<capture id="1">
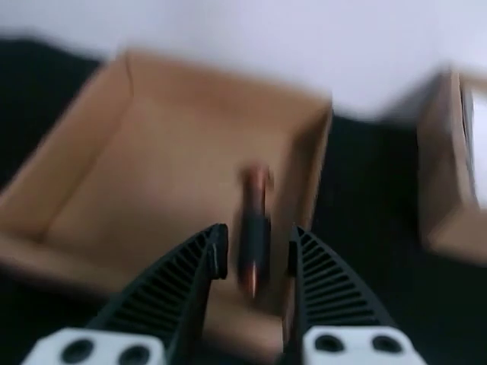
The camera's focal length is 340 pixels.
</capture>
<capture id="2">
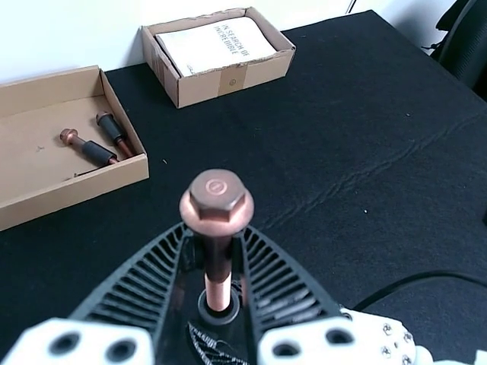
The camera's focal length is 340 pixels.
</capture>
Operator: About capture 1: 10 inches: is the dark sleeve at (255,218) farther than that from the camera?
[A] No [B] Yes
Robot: A
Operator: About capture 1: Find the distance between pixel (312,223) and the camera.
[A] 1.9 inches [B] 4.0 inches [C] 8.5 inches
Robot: C
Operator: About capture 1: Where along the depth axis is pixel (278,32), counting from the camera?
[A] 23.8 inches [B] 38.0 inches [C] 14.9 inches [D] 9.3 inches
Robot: D
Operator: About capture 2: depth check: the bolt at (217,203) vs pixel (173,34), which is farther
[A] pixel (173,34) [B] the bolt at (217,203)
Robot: A
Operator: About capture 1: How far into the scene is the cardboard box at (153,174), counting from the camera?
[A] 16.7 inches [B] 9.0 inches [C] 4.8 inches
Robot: B
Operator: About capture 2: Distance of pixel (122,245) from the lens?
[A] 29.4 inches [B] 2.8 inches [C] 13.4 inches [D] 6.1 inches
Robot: C
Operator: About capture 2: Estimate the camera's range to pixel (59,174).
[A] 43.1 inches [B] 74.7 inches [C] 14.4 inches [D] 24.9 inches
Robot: C
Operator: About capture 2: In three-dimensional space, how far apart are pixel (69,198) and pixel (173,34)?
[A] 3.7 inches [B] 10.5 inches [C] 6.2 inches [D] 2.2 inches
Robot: B
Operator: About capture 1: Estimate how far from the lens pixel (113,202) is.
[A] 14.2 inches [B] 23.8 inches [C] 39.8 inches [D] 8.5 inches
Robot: D
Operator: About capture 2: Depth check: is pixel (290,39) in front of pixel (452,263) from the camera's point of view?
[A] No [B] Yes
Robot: A
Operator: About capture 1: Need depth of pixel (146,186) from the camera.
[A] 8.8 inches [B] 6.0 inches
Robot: A
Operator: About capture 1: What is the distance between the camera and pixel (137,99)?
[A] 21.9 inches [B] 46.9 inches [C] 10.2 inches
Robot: C
